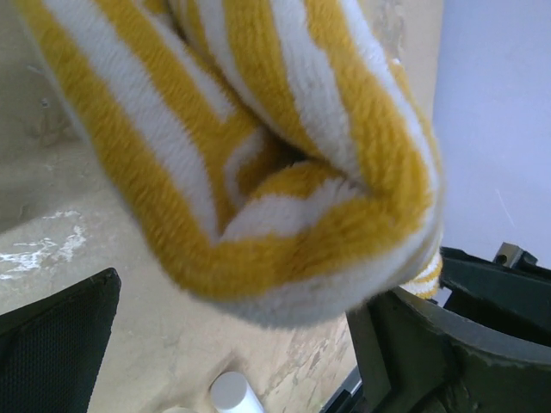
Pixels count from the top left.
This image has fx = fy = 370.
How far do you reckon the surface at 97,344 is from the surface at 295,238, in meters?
About 0.087 meters apart.
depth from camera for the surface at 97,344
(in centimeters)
11.9 centimeters.
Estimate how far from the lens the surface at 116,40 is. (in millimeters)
The surface at 116,40 sits about 82 millimeters away.
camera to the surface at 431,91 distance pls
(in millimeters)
483 millimeters from the camera.
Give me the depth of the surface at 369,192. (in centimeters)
7.0 centimeters or so.
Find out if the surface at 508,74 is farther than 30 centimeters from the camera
Yes
